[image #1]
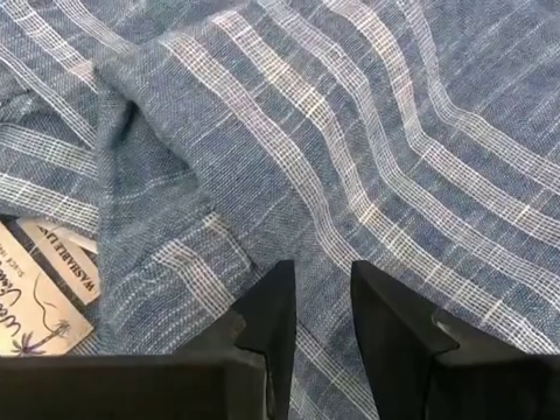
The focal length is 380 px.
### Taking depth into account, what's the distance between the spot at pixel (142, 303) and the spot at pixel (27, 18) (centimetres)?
About 11.1 cm.

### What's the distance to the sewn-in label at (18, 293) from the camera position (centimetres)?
About 11.8 cm.

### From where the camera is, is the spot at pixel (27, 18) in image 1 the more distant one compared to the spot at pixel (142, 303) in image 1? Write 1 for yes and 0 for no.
1

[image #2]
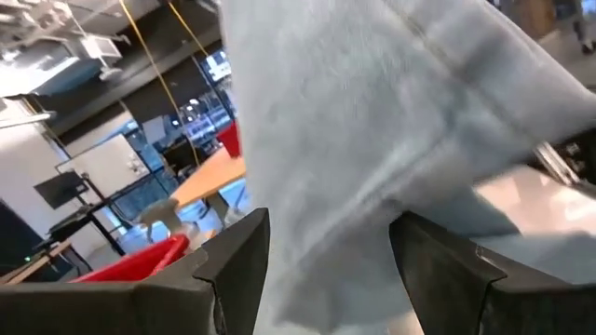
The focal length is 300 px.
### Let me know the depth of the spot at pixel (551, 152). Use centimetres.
About 54.4 cm.

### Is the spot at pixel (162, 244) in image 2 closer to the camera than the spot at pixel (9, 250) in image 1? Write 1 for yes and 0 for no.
0

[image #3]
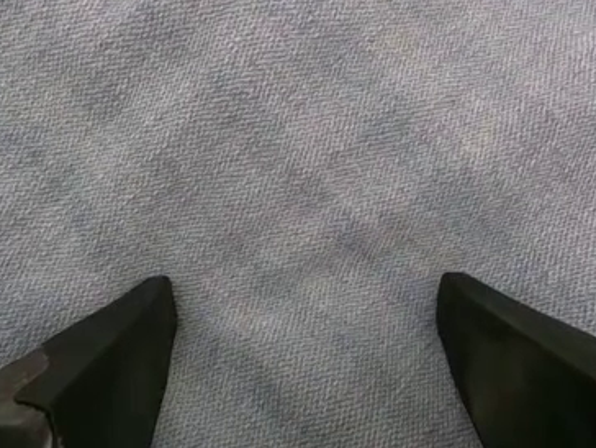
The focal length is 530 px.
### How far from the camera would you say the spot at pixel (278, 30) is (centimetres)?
About 12.1 cm.

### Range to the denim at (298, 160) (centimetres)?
About 11.5 cm.

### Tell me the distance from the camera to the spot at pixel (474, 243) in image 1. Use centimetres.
About 12.4 cm.

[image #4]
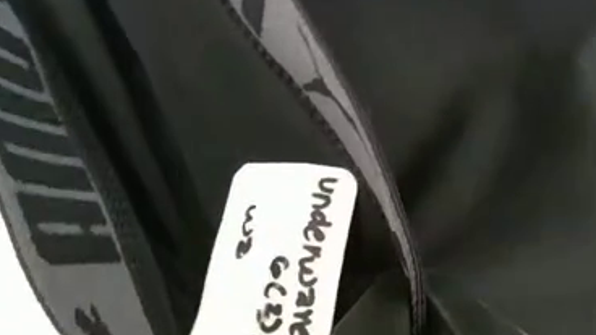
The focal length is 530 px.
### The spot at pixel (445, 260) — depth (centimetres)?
About 14.3 cm.

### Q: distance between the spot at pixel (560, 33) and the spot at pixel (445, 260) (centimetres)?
About 7.1 cm.

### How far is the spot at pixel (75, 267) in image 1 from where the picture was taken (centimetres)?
About 12.2 cm.

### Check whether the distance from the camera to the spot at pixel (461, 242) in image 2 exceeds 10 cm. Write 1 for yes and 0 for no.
0

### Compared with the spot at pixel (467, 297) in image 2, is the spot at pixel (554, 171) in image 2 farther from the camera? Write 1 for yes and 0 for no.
1

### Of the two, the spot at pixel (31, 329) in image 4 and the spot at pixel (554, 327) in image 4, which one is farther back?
The spot at pixel (31, 329) in image 4.

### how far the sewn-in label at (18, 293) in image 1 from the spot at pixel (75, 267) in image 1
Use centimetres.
About 1.8 cm.

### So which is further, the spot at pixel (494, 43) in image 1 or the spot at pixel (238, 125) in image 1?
The spot at pixel (494, 43) in image 1.

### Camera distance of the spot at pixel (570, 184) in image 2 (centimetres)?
About 49.4 cm.

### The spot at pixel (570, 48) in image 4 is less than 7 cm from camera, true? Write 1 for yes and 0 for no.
0

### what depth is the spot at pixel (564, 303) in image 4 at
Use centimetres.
About 13.9 cm.

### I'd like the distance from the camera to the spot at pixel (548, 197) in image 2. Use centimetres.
About 49.0 cm.

